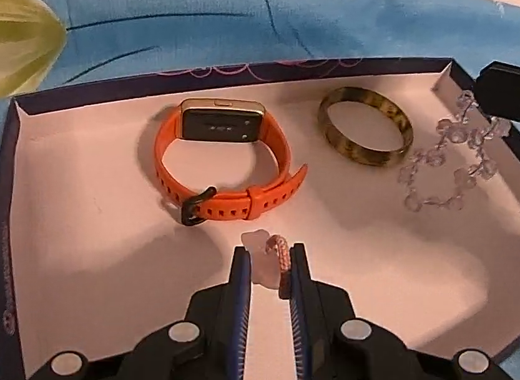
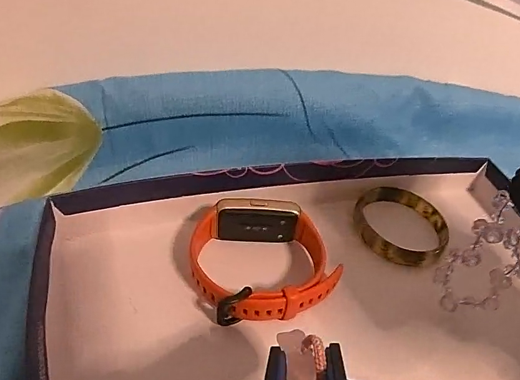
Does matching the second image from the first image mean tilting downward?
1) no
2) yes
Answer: 1)
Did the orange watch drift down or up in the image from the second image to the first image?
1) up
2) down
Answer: 1)
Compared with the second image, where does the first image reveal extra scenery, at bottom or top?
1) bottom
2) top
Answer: 1)
